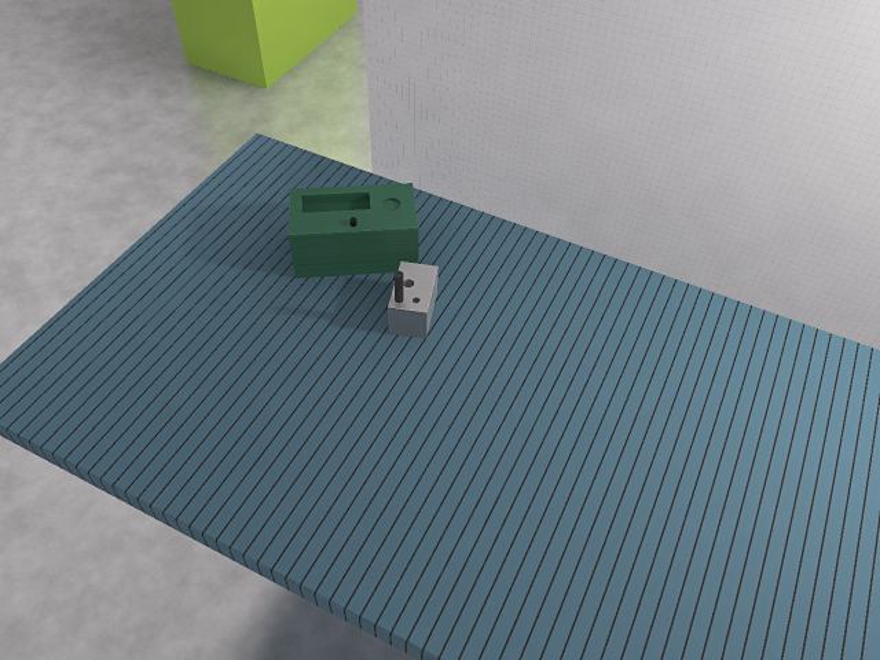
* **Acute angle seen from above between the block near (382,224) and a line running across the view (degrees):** 6
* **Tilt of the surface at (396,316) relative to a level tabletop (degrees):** 90
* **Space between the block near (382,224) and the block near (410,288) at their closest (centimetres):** 2.5
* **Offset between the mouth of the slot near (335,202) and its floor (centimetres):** 1.3
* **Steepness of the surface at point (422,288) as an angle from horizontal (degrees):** 0
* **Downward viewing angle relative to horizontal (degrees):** 50
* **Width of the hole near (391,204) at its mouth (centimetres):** 2.2
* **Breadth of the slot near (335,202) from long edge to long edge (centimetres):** 3.0
